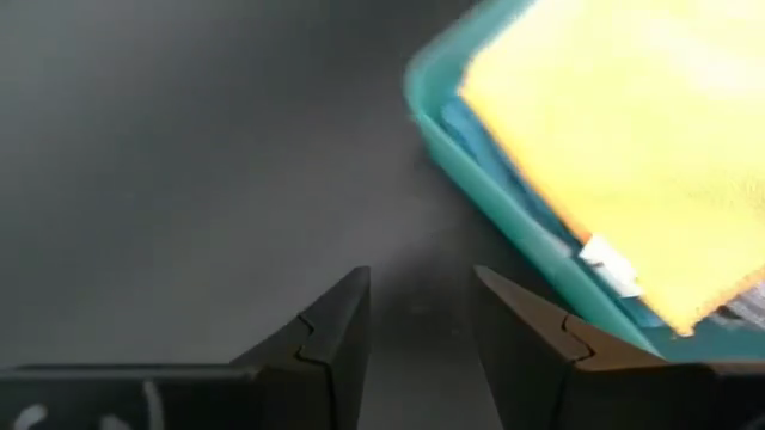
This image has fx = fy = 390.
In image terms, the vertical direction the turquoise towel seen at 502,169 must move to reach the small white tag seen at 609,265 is down.
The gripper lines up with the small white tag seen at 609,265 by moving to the right.
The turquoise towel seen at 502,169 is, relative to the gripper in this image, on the right.
